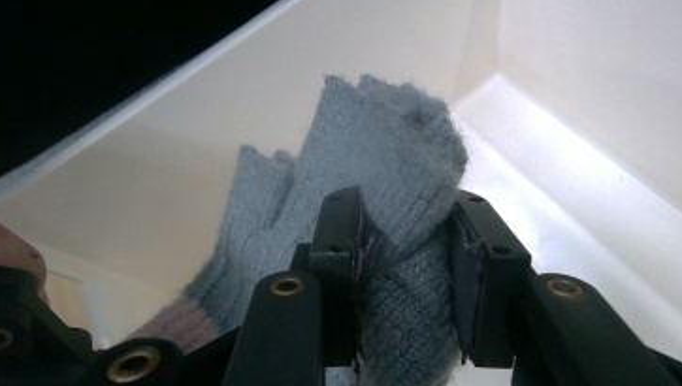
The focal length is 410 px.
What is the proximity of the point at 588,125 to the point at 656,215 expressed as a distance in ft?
0.21

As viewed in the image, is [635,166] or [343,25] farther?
[635,166]

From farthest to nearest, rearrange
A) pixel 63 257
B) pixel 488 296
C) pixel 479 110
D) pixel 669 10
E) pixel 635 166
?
pixel 479 110 → pixel 635 166 → pixel 63 257 → pixel 669 10 → pixel 488 296

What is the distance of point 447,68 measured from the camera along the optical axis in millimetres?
263

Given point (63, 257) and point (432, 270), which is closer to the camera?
point (432, 270)

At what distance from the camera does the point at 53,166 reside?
0.564ft

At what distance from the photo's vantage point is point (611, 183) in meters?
0.24

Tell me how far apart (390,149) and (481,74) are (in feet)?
0.71

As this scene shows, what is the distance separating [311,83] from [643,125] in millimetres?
177

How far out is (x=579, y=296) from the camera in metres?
0.07

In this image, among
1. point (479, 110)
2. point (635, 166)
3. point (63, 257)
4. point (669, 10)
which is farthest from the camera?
point (479, 110)

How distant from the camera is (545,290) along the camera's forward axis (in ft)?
0.22

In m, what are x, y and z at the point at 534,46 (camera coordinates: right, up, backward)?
(0.117, 0.089, -0.244)

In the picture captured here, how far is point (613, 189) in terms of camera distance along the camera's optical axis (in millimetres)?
234

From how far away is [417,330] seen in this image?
0.286 feet

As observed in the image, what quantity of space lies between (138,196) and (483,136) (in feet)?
0.69

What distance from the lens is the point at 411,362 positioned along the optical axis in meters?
0.09

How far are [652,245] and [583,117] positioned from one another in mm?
84

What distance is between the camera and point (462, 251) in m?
0.09

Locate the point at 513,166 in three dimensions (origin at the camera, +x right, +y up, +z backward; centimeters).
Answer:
(11.1, 1.7, -25.9)

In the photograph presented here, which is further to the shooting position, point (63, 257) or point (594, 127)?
point (594, 127)

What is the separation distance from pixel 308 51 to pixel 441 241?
5.35 inches

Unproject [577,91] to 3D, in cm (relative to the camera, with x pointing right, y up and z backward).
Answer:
(14.0, 6.0, -23.6)
